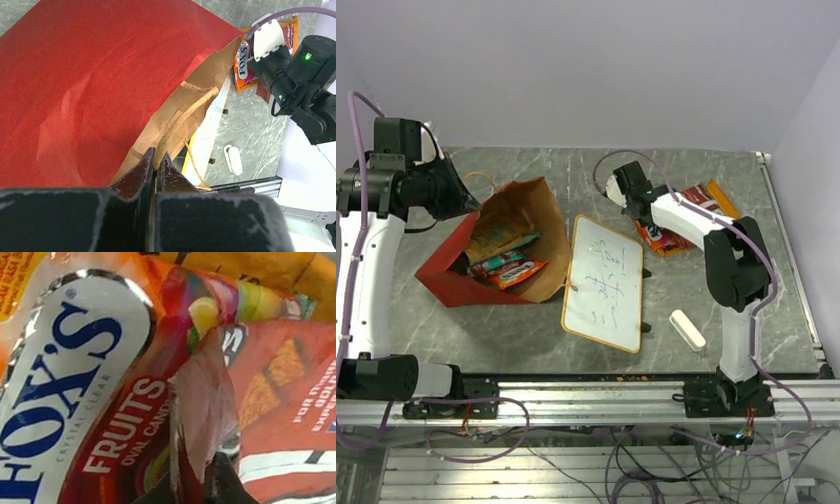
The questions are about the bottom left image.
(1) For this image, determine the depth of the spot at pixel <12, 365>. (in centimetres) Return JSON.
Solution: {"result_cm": 13.9}
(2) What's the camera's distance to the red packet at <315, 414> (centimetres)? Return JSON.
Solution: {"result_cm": 21.7}
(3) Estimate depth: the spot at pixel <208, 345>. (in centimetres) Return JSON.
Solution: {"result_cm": 16.0}
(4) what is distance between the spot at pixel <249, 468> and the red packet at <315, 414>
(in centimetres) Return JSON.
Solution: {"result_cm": 3.9}
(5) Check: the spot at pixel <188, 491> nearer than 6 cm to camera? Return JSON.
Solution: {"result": false}
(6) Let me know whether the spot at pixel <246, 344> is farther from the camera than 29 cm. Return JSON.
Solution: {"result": false}
